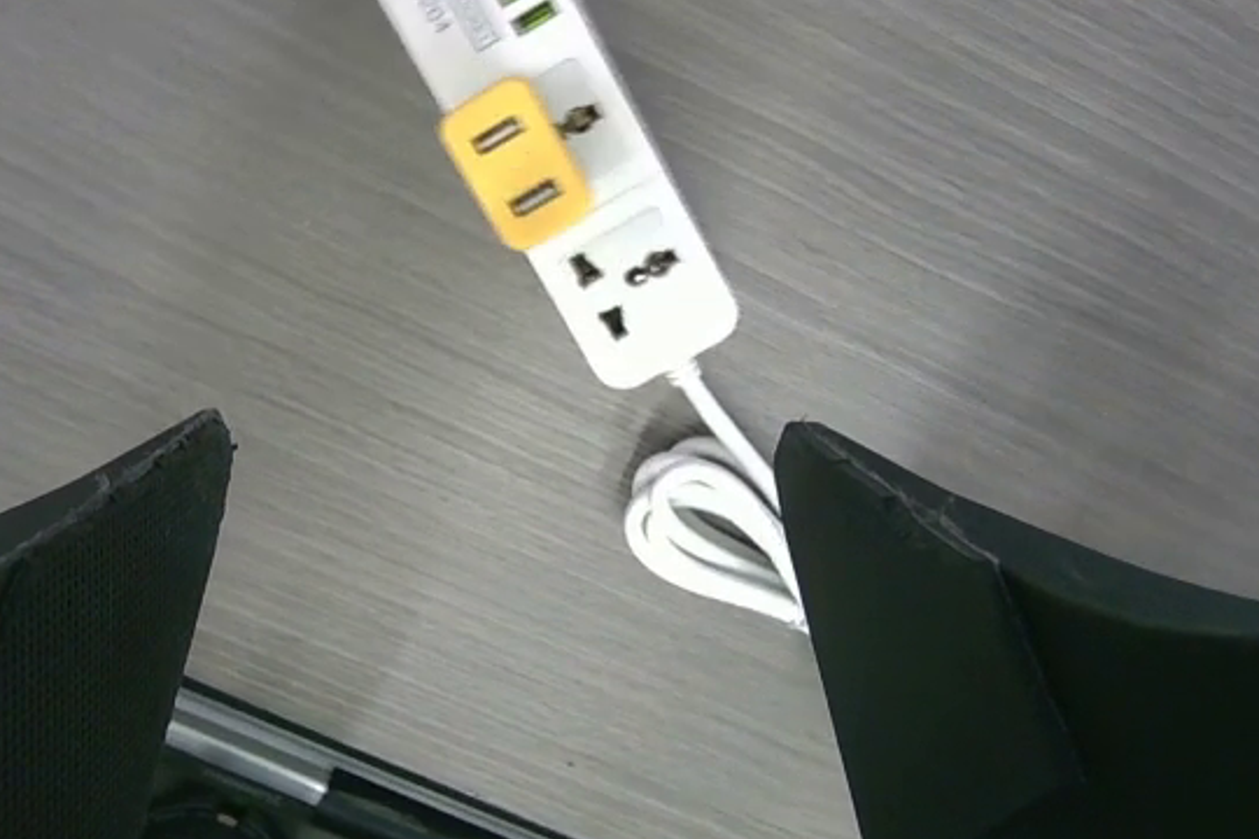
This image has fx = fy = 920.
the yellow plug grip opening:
2.7 centimeters
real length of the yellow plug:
4.0 centimeters
